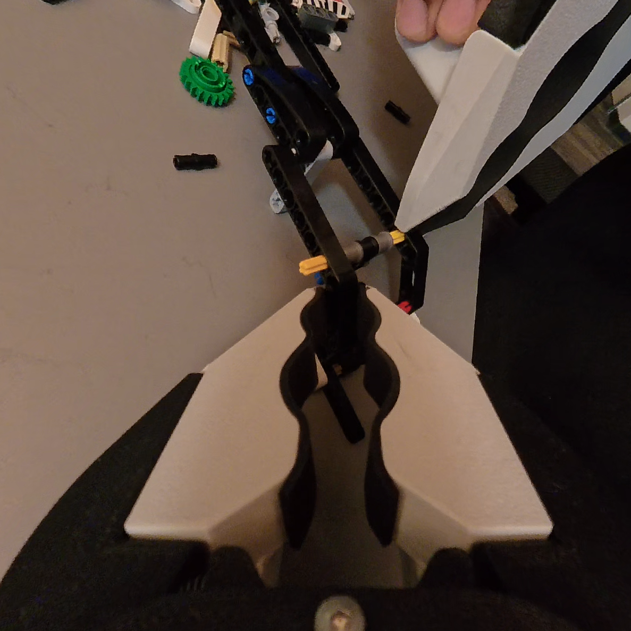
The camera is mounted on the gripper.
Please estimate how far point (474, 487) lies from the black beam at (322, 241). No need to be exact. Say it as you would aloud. nine centimetres
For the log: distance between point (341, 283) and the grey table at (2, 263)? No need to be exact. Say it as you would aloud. ten centimetres
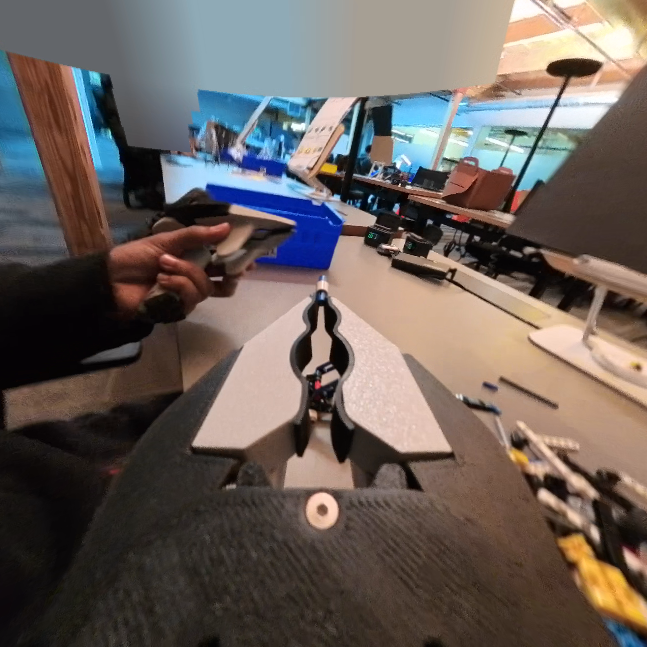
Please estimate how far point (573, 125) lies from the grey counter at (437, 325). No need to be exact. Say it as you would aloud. seven hundred seven centimetres
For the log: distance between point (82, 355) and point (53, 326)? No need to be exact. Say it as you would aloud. four centimetres
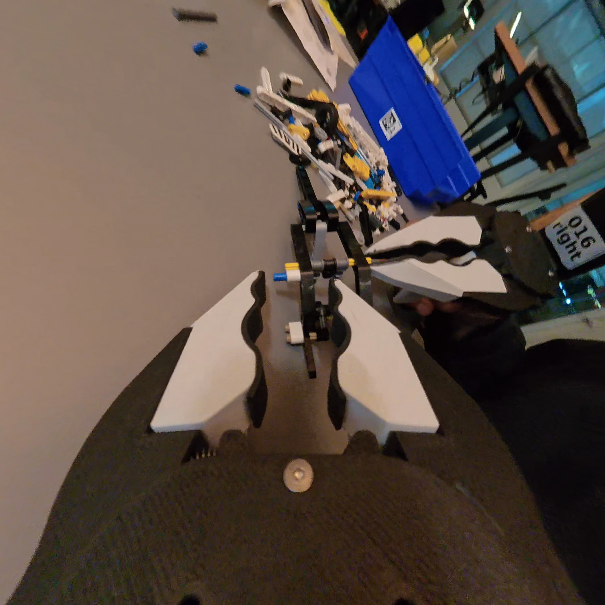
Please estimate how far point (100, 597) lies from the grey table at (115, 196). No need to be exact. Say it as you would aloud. fifteen centimetres
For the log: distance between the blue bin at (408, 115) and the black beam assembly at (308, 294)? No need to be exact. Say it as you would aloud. forty-seven centimetres
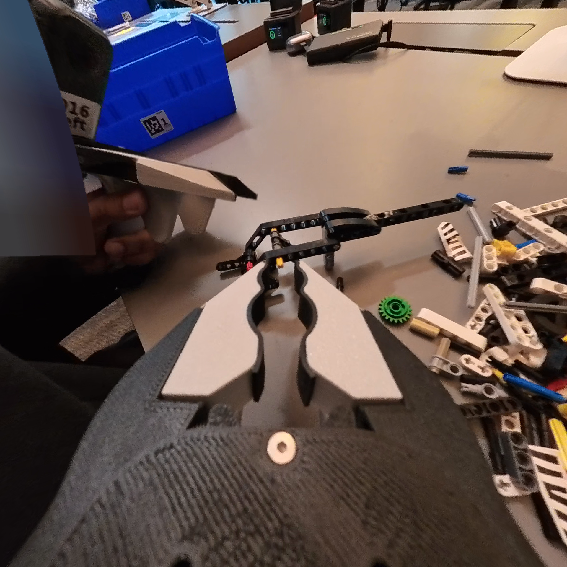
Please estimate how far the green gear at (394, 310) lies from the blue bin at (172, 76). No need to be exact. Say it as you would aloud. forty-four centimetres
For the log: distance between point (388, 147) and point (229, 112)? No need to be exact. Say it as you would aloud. twenty-nine centimetres
